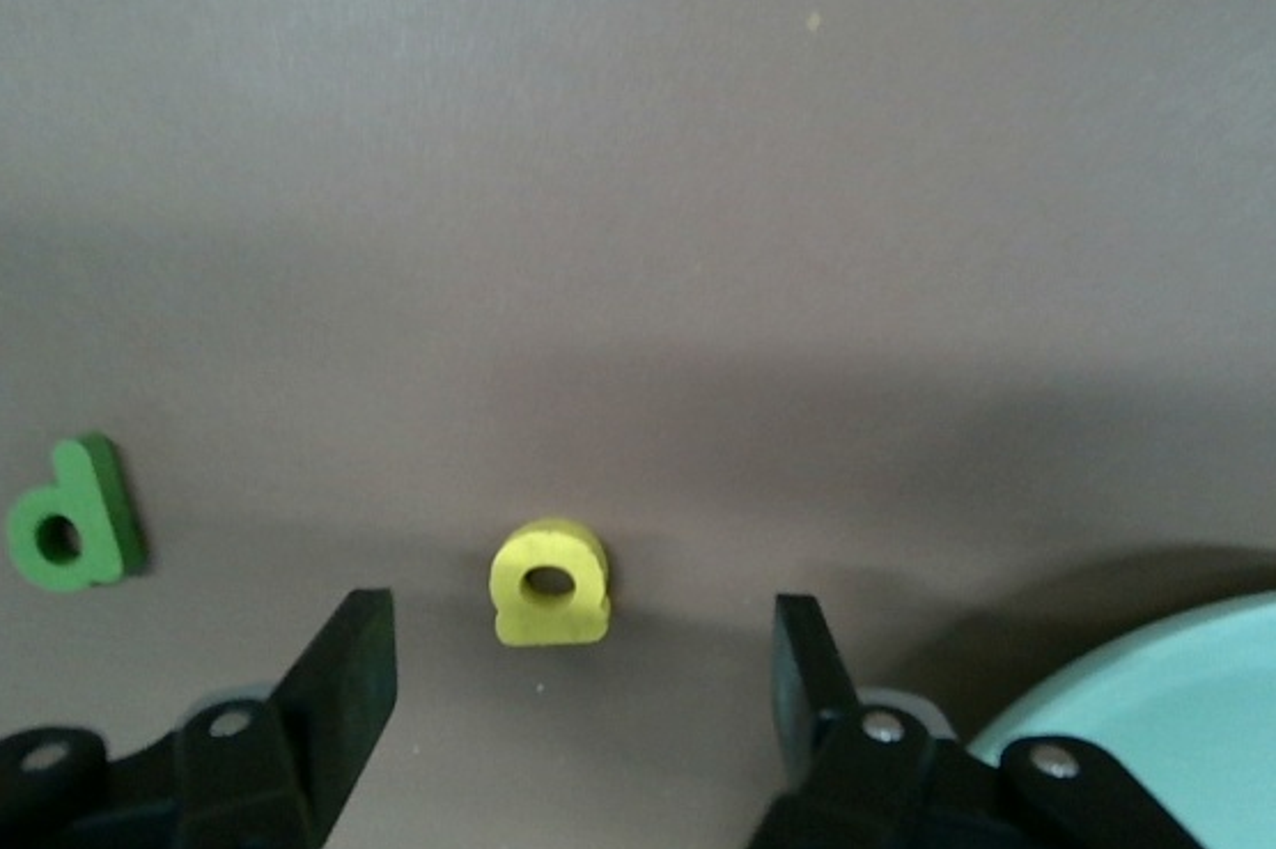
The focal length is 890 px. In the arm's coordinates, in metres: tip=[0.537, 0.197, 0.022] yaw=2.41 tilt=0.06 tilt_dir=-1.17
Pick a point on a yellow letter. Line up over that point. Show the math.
Yellow letter: at (554, 583)
Going straight down, the gripper lands at: (601, 587)
Gap right in the picture: about -0.011 m
Gap up in the picture: about -0.002 m
Picture right, in the arm's axes = (cos(yaw), sin(yaw)) = (cos(2.41), sin(2.41)) = (-0.744, 0.668)
Picture up, in the arm's axes = (-sin(yaw), cos(yaw)) = (-0.668, -0.744)
Move = gap right * picture right + gap up * picture up = -0.011 * (-0.744, 0.668) + (-0.002) * (-0.668, -0.744) = (0.010, -0.006) m
Goal = tip + move = (0.537, 0.197) + (0.010, -0.006) = (0.547, 0.191) m
Length of the move = sqrt(0.010^2 + (-0.006)^2) = 0.012 m
Already lined up (within 0.02 m)? 0.012 < 0.02, so yes
